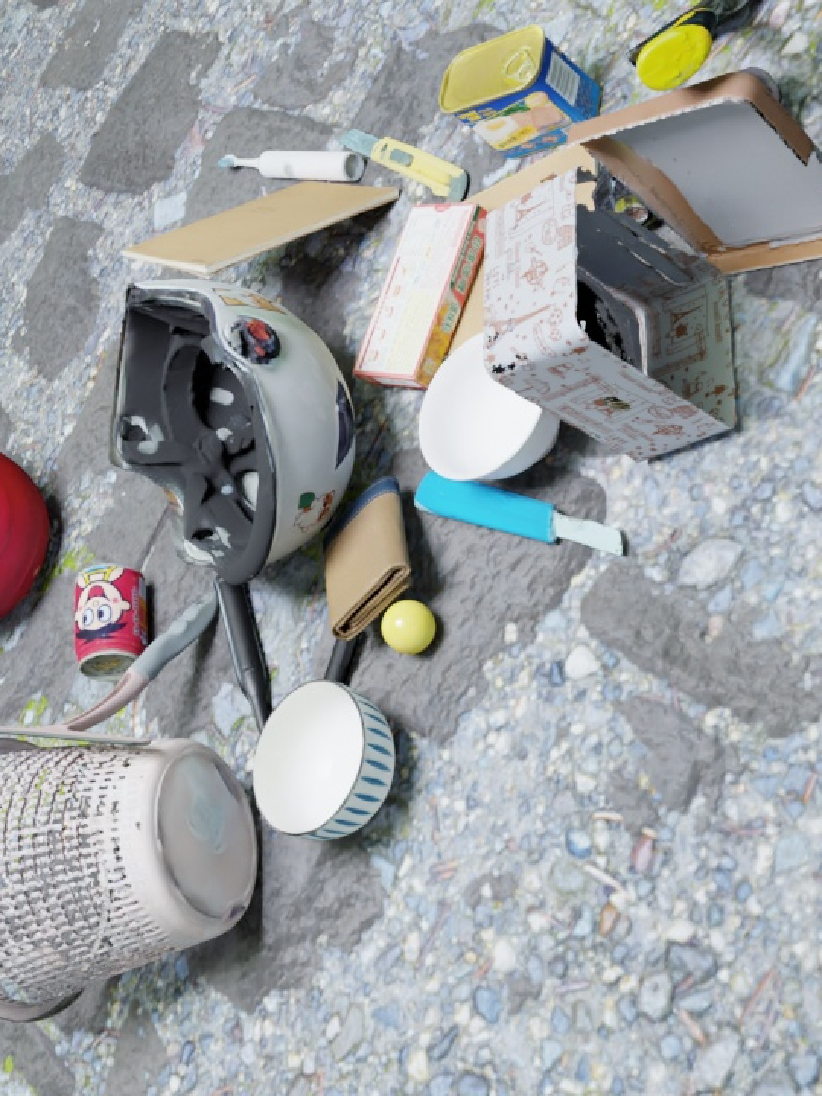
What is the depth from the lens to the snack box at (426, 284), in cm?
115.3
